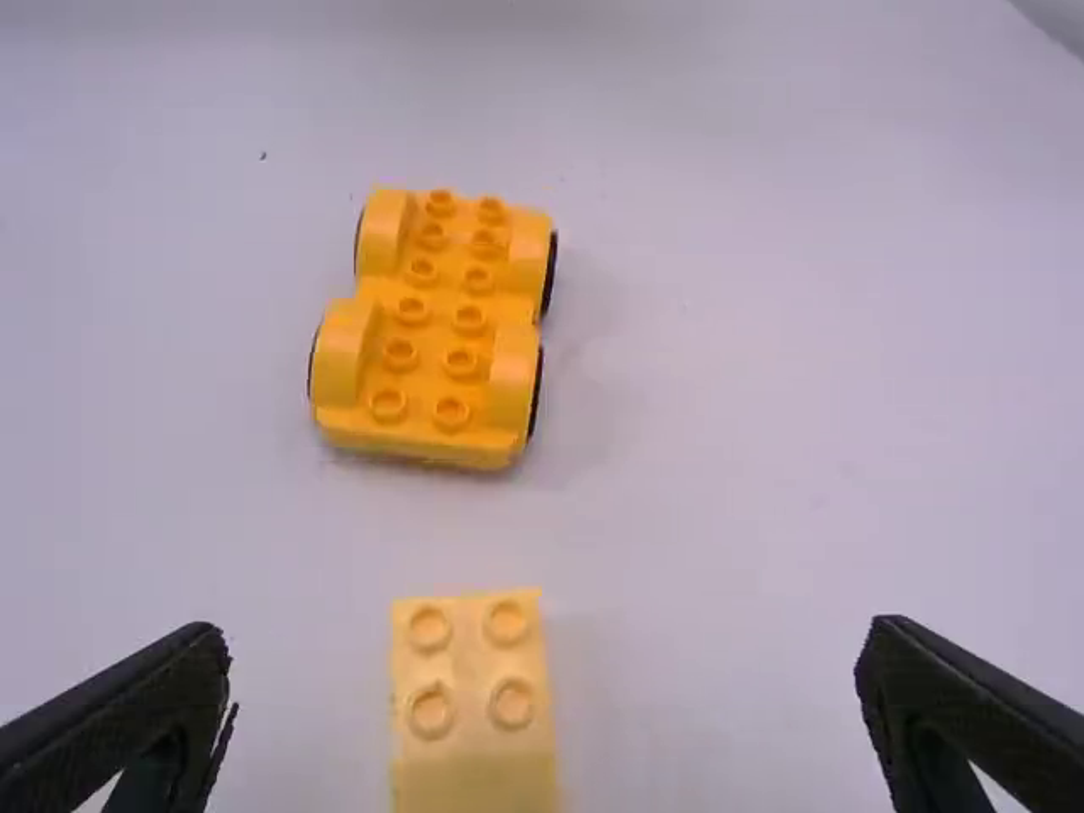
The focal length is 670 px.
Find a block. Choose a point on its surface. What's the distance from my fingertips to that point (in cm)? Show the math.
Where the fingertips would meet: at (548, 657), depth ≈ 9.5 cm
Block: at (471, 703), depth ≈ 13.1 cm
Ahead = object depth - fingertip depth = 13.1 - 9.5 = 3.6 cm
Right of the fingertips ≈ -1.5 cm
Down from the fingertips ≈ 2.3 cm
Straight-line distance = √(ahead² + right² + down²) = √(3.6² + (-1.5)² + 2.3²) = 4.5 cm
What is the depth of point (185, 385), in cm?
19.0
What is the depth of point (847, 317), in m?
0.24
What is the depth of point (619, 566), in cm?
17.5
